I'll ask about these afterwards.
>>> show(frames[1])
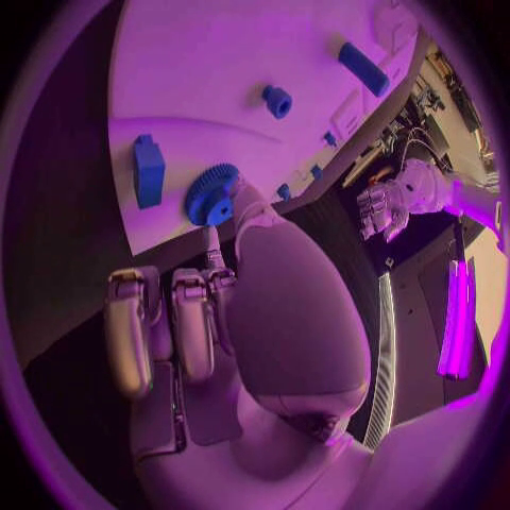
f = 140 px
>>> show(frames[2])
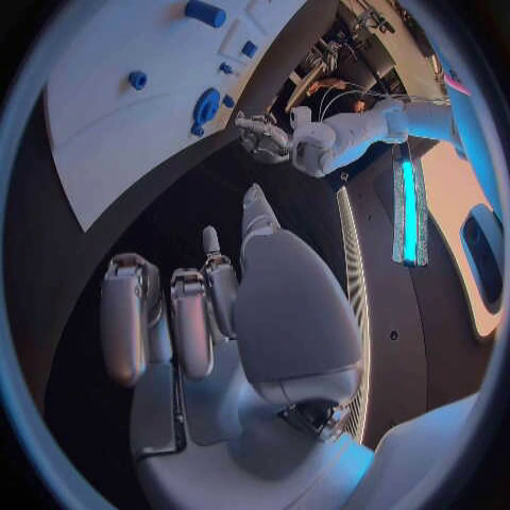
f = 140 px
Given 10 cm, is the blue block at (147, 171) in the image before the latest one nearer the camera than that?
Yes
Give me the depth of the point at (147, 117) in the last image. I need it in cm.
11.6 cm
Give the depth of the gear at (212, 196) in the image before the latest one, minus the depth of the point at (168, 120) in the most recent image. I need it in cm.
-4.4 cm
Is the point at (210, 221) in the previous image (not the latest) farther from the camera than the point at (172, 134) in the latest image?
No
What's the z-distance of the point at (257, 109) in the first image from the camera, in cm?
7.2 cm
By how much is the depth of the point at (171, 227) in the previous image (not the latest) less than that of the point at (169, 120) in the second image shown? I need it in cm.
2.5 cm
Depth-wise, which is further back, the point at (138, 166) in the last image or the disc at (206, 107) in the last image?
The disc at (206, 107) in the last image
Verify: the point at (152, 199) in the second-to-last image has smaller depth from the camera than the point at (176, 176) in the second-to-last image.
Yes
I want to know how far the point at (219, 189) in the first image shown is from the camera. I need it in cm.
11.1 cm
